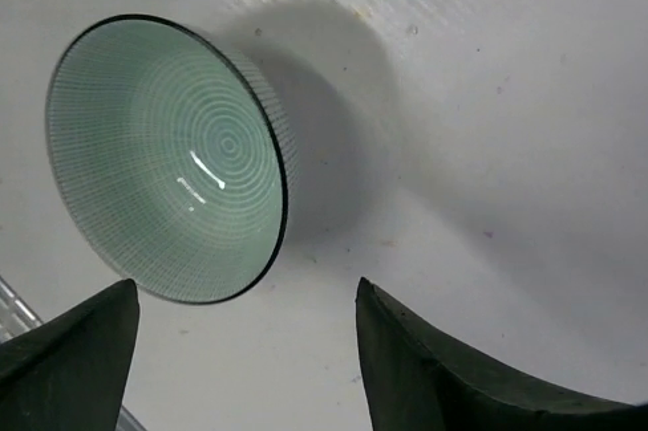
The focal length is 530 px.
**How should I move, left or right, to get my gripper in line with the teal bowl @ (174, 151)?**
Hmm, left.

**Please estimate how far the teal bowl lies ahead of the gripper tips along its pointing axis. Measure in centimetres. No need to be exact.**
That'd be 10 cm.

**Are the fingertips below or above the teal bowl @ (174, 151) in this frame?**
The fingertips appear below the teal bowl @ (174, 151) in the frame.

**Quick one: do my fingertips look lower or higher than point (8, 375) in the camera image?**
In the camera image, the fingertips appear higher than point (8, 375).

